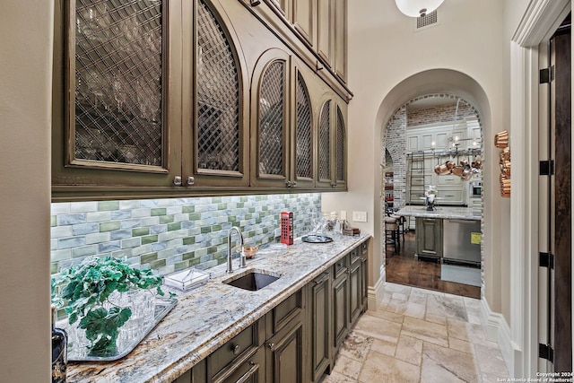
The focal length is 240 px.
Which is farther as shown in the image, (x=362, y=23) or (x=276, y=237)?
(x=362, y=23)

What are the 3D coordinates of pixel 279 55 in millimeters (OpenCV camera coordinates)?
(-55, -989, 1747)

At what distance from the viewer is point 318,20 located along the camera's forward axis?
2.35m

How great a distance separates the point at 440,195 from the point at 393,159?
2.01 meters

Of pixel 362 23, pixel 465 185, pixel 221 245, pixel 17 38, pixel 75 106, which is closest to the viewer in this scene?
pixel 17 38

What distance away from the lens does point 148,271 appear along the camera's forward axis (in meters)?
0.94

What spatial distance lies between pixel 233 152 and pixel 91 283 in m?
0.86

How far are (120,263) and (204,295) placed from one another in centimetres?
50

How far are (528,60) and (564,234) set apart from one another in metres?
1.32

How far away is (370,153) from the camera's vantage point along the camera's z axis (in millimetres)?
3008

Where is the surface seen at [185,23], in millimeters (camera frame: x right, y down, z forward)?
(-455, -750, 1076)

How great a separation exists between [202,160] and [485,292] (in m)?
3.35

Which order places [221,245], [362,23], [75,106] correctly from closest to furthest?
[75,106]
[221,245]
[362,23]

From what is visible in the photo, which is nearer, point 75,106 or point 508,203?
point 75,106

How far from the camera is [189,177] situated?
1.10 meters

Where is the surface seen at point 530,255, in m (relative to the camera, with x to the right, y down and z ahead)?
(1.79, 0.47, 1.76)

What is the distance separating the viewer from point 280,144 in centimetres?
180

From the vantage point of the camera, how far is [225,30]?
51.6 inches

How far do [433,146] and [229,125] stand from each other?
8662 mm

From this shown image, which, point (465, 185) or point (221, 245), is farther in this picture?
point (465, 185)

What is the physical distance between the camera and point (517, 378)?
188 cm

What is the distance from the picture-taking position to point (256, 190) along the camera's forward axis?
60.2 inches

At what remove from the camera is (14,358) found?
441mm
